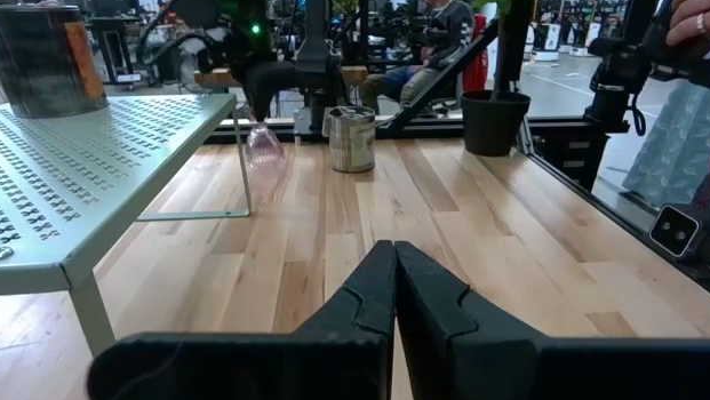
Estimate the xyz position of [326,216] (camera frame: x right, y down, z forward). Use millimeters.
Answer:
(-36, 21, 475)

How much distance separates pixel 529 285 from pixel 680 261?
0.15 metres

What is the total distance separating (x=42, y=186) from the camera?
20.8 cm

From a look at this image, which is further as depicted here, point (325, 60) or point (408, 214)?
point (325, 60)

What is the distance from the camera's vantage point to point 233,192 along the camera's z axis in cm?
54.2

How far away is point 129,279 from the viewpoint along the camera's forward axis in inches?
14.53

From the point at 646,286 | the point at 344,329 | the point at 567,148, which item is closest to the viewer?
the point at 344,329

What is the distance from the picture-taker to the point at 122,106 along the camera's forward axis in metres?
0.38

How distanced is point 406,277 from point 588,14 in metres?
3.82

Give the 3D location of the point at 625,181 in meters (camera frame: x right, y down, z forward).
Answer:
(1.459, -0.102, 1.948)

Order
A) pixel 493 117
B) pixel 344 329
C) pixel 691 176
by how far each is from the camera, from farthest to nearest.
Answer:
pixel 691 176, pixel 493 117, pixel 344 329

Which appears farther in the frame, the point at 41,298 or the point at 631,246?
the point at 631,246

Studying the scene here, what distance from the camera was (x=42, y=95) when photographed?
332mm

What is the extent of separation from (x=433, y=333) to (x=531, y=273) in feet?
1.12

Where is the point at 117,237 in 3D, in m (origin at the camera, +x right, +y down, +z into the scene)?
(-0.117, 0.018, 0.183)

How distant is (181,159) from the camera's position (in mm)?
263

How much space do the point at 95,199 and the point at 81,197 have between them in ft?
0.03

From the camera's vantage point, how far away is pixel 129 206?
7.62 inches

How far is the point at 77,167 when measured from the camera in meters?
0.23

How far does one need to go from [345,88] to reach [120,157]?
505 millimetres

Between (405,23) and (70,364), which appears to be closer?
(70,364)

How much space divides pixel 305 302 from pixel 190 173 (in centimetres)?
38.2

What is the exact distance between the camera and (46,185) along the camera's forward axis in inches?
8.24
